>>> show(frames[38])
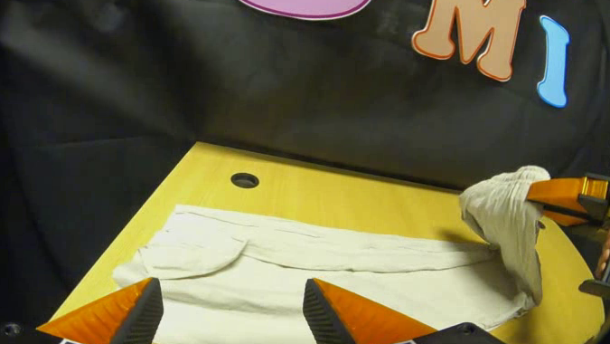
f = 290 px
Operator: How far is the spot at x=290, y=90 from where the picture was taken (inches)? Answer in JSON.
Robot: {"estimate_in": 20.7}
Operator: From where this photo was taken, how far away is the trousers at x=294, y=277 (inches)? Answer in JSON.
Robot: {"estimate_in": 13.0}
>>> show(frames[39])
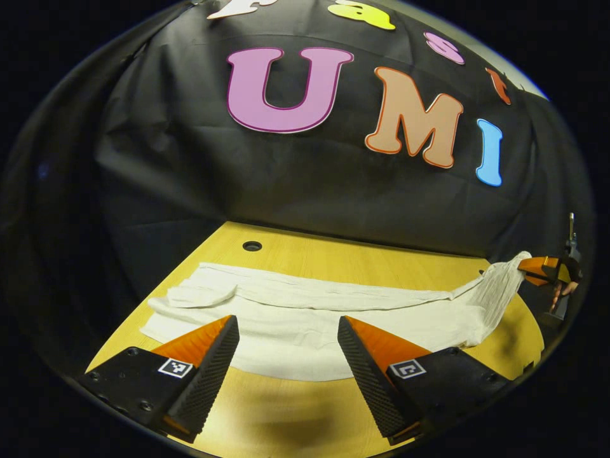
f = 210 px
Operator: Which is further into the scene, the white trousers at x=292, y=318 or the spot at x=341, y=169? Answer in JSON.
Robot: {"estimate": "spot at x=341, y=169"}
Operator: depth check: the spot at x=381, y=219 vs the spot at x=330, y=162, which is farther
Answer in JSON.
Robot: {"estimate": "spot at x=381, y=219"}
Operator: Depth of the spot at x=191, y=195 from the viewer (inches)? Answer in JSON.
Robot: {"estimate_in": 21.6}
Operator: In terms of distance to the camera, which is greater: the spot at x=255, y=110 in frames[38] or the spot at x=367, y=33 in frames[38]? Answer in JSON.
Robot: {"estimate": "spot at x=255, y=110 in frames[38]"}
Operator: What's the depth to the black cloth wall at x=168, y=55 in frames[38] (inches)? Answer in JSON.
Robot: {"estimate_in": 17.5}
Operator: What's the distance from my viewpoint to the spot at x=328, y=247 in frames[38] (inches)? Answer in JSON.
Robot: {"estimate_in": 15.8}
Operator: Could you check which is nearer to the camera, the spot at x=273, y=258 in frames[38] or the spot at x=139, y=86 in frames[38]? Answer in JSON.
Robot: {"estimate": "spot at x=273, y=258 in frames[38]"}
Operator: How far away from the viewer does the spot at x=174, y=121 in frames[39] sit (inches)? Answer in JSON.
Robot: {"estimate_in": 15.5}
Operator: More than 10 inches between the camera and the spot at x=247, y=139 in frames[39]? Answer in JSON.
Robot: {"estimate": true}
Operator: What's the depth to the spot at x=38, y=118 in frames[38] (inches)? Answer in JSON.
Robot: {"estimate_in": 15.3}
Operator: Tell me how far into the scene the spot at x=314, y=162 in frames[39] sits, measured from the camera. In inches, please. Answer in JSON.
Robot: {"estimate_in": 19.6}
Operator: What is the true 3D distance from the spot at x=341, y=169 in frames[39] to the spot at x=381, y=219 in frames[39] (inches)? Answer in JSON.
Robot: {"estimate_in": 8.5}
